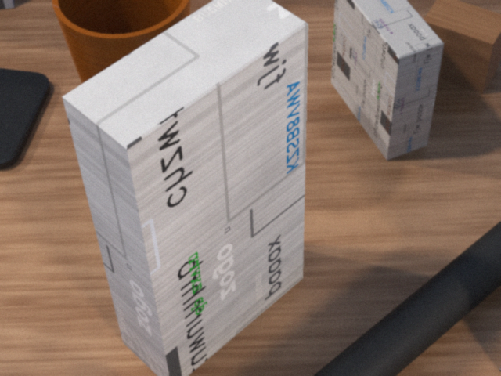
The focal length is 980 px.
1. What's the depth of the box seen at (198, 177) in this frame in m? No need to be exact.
The depth is 0.39 m.
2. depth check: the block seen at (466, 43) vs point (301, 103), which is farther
The block seen at (466, 43) lies farther out.
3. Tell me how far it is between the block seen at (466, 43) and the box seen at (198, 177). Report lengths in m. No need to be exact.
~0.25 m
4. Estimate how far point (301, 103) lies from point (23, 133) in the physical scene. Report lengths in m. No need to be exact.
About 0.23 m apart.
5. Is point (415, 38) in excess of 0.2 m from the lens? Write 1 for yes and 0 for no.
1
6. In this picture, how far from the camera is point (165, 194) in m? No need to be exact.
The depth is 0.38 m.
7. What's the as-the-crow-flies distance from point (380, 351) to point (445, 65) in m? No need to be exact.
About 0.21 m.
